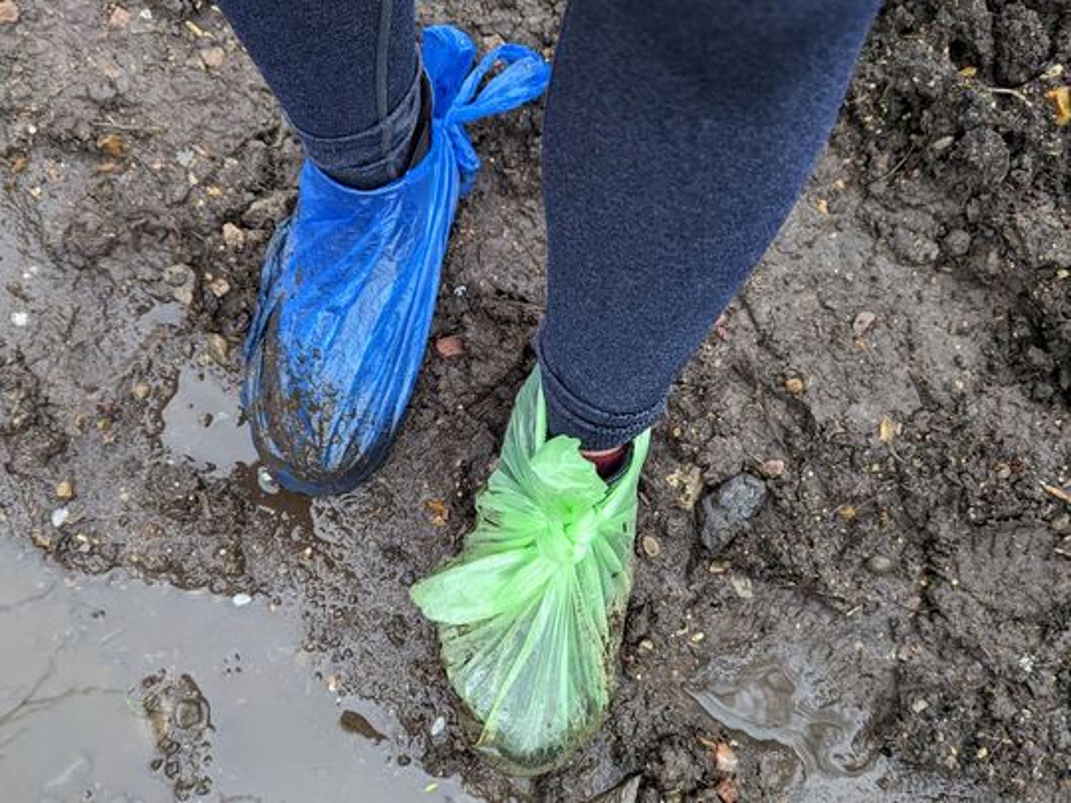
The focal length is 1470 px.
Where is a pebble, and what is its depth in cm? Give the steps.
Pixel: (730, 510)
Edge pixels: (705, 546), (754, 476)
Apparent size = √((754 − 705)² + (546 − 476)²) = 85 px
True size ≈ 5.5 cm
Distance from the camera = focal length × true size ÷ apparent size = 1470 × 5.5 ÷ 85 = 95.1 cm
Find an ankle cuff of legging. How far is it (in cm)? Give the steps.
Pixel: (588, 413)
Edge pixels: (542, 383), (633, 437)
Apparent size = √((633 − 542)² + (437 − 383)²) = 106 px
True size ≈ 5.5 cm
Distance from the camera = focal length × true size ÷ apparent size = 1470 × 5.5 ÷ 106 = 76.3 cm
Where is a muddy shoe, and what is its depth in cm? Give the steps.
Pixel: (367, 284)
Edge pixels: (280, 482), (475, 50)
Apparent size = √((475 − 280)² + (482 − 50)²) = 474 px
True size ≈ 30.0 cm
Distance from the camera = focal length × true size ÷ apparent size = 1470 × 30.0 ÷ 474 = 93.0 cm
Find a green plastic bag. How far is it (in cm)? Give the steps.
Pixel: (540, 593)
Edge pixels: (516, 772), (536, 371)
Apparent size = √((536 − 516)² + (772 − 371)²) = 401 px
True size ≈ 24.5 cm
Distance from the camera = focal length × true size ÷ apparent size = 1470 × 24.5 ÷ 401 = 89.8 cm
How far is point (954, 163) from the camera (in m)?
0.979
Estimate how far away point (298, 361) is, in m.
0.927
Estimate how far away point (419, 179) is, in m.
0.893
